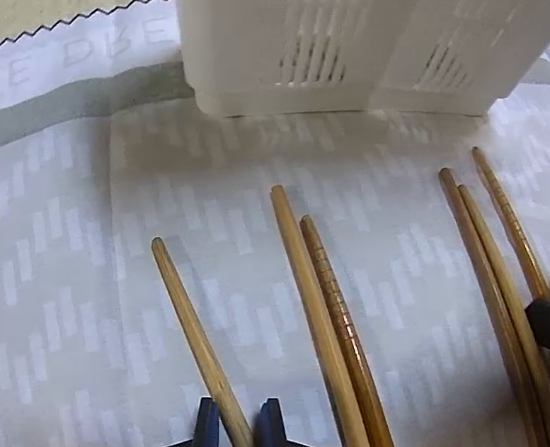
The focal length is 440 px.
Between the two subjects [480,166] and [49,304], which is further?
[480,166]

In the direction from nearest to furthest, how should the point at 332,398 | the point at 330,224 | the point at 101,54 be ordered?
the point at 332,398
the point at 330,224
the point at 101,54

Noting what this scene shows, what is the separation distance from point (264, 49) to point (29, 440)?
14.5 centimetres

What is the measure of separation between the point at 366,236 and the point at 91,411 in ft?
0.35

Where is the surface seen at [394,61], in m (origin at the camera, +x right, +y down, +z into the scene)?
(0.042, -0.058, 0.144)

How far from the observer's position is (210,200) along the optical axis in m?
0.15

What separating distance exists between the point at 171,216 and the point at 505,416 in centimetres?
13.6

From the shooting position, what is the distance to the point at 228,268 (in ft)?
0.46

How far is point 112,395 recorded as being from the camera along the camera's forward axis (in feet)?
0.39

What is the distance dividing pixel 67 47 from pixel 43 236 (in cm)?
9.9

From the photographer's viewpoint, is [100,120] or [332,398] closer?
[332,398]

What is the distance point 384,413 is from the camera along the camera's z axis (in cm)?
12.5

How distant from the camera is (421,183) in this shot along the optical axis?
0.530 ft

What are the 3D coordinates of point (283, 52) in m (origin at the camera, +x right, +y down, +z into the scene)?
(0.004, -0.056, 0.134)

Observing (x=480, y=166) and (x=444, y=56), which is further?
(x=480, y=166)

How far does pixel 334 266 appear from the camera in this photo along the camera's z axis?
143 millimetres

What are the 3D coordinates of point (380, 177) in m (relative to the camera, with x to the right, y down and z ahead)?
(0.039, -0.018, 0.160)

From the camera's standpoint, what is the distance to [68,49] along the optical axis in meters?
0.18

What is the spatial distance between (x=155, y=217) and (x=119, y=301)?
0.103 ft

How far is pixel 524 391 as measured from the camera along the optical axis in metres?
0.13

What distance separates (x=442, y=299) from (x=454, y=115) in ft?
0.28

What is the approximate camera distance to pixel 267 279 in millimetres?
139

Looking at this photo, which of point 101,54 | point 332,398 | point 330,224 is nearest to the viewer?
point 332,398
